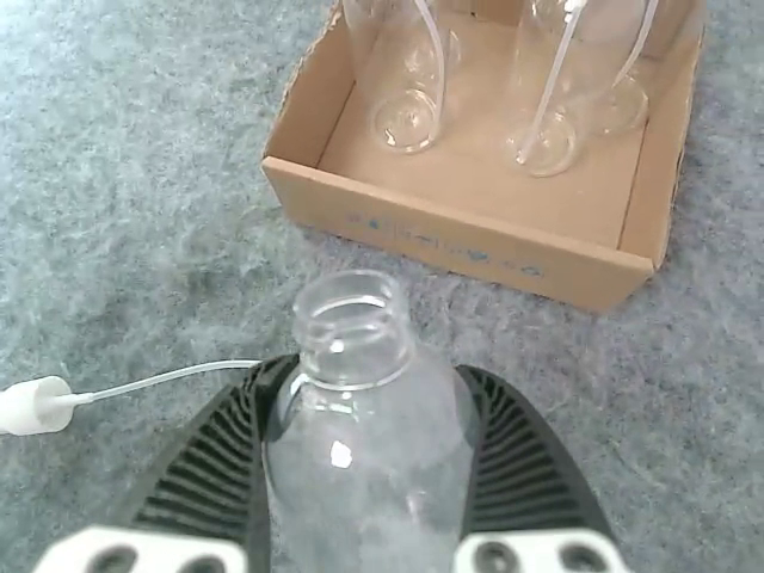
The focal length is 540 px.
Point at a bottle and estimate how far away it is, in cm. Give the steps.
Location: (394, 90)
Edge pixels: (356, 80), (449, 64)
Span in the image = sqrt((449 - 356)^2 + (80 - 64)^2) = 94 px
Physical span ≈ 4.9 cm
Distance = focal length * physical span / span in the image = 540 * 4.9 / 94 = 28.1 cm
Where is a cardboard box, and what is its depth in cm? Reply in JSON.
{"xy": [420, 203], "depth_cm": 21.1}
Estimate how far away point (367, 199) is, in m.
0.22
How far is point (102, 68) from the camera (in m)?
0.32
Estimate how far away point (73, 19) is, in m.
0.34
